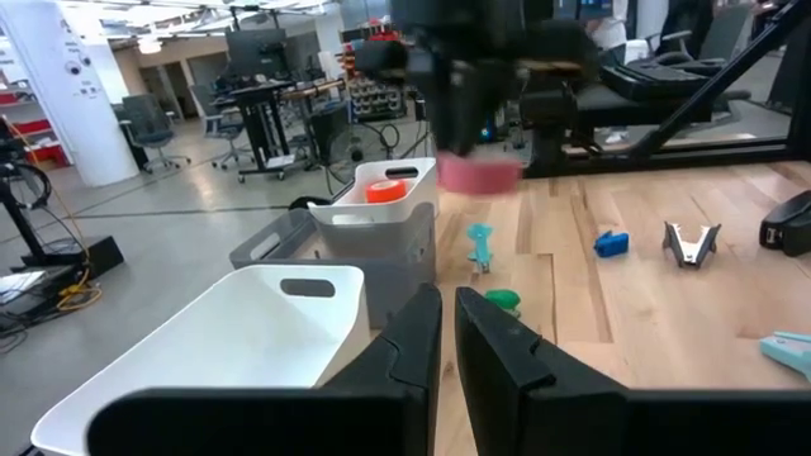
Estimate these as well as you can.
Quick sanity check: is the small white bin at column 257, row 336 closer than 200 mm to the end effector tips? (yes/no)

no

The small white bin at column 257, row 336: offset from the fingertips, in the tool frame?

left by 166 mm; down by 188 mm; forward by 259 mm

